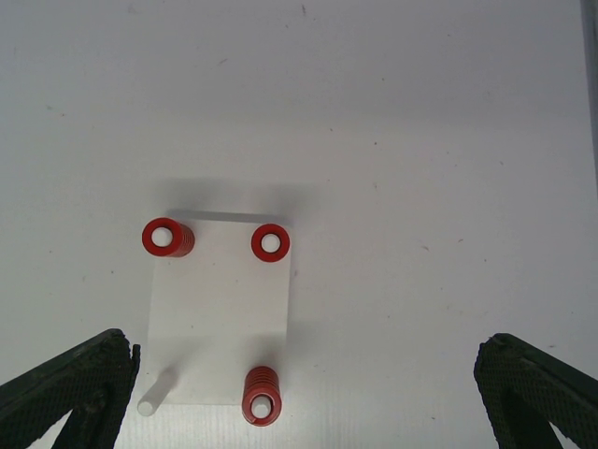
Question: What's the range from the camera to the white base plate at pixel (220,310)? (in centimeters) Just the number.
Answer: 32.2

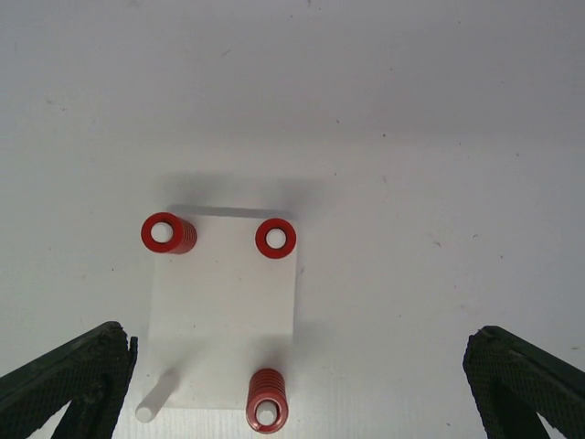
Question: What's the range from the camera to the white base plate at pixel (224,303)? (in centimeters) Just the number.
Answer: 30.3

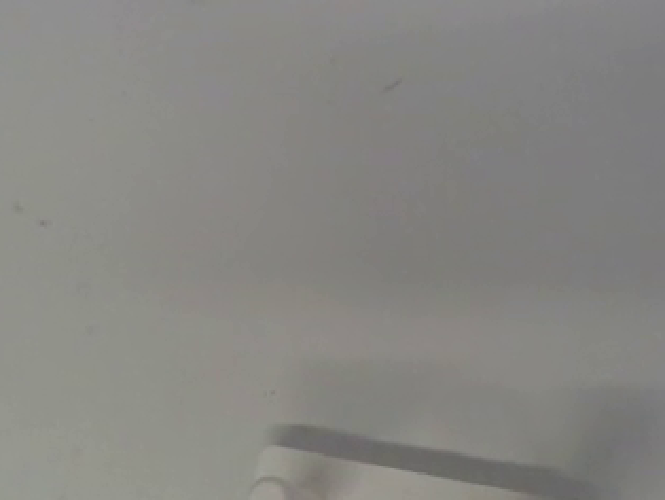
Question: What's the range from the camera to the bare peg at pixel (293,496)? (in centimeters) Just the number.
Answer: 23.6

